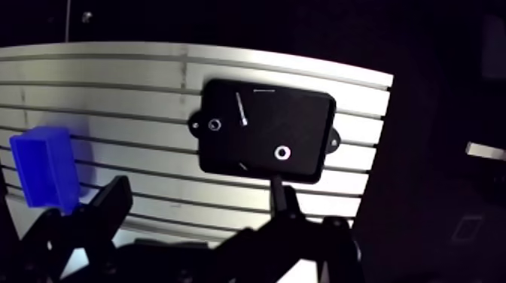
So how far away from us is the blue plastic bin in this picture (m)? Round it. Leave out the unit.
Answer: 0.48
